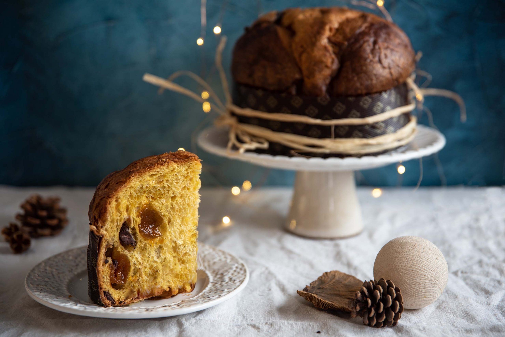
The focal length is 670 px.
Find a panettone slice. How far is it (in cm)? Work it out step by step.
Pixel: (145, 231)
Edge pixels: (117, 305), (172, 152)
Apparent size = √((172 − 117)² + (305 − 152)²) = 163 px
Actual size ≈ 13.3 cm
Distance from the camera = focal length × actual size / apparent size = 670 × 13.3 / 163 = 54.7 cm
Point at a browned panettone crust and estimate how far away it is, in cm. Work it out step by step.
Pixel: (323, 52)
Edge pixels: (233, 52), (413, 54)
Apparent size = √((413 − 233)² + (54 − 52)²) = 180 px
Actual size ≈ 17.6 cm
Distance from the camera = focal length × actual size / apparent size = 670 × 17.6 / 180 = 65.5 cm
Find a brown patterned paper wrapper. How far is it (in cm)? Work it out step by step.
Pixel: (322, 113)
Edge pixels: (236, 116), (408, 114)
Apparent size = √((408 − 236)² + (116 − 114)²) = 172 px
Actual size ≈ 16.9 cm
Distance from the camera = focal length × actual size / apparent size = 670 × 16.9 / 172 = 65.8 cm
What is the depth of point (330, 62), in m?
0.64
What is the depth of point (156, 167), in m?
0.54
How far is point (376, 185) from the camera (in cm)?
88.4
